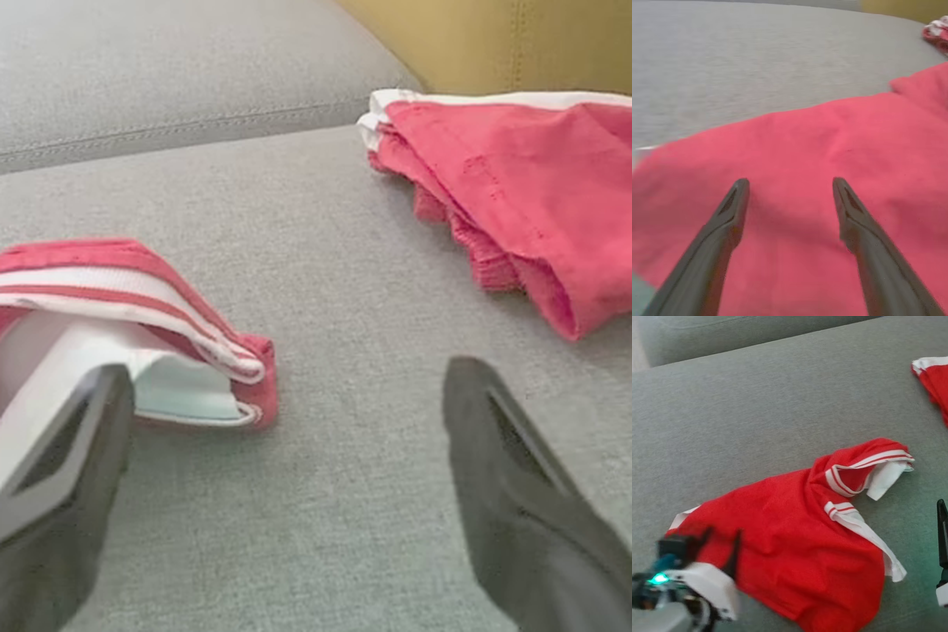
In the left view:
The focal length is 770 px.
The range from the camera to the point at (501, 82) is 622 mm.
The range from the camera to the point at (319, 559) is 193 mm.
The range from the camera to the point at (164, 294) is 201 mm.
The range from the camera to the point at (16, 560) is 75 mm.
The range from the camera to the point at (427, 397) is 238 mm.
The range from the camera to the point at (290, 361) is 254 mm.
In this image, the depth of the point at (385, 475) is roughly 214 mm.
